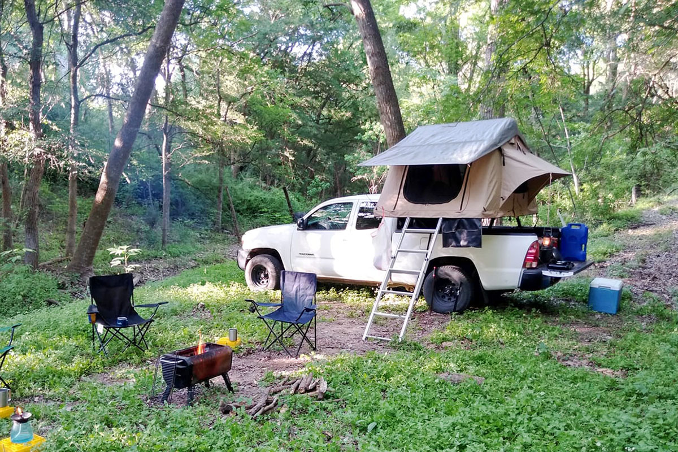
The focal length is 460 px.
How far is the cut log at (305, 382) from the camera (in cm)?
415.6
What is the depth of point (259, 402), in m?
3.768
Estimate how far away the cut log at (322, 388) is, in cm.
398.6
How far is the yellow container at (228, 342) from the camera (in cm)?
512.5
